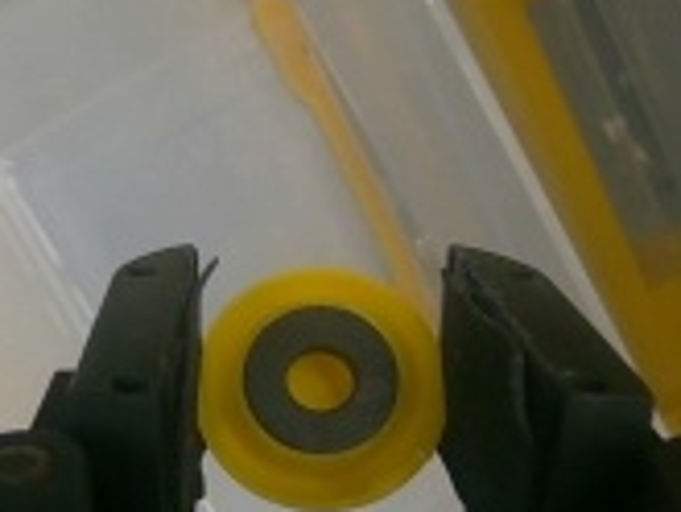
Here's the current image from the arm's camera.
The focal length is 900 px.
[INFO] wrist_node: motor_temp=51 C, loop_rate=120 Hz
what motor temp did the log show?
51 C

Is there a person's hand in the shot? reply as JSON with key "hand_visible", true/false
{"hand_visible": false}

Give me the depth of the surface at 216,88. Measure in centimeters. Number only.
38.6

whats closer to the camera the surface at 130,381 or the point at 59,158
surface at 130,381

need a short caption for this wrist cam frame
A gripper holds a round object above a clear plastic container.

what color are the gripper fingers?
The gripper fingers are black.

